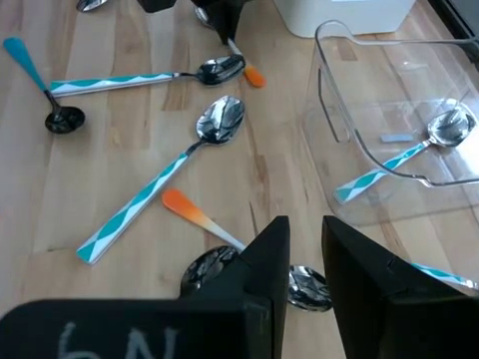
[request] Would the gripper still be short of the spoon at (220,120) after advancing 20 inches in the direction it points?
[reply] No
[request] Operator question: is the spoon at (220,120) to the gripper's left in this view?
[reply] Yes
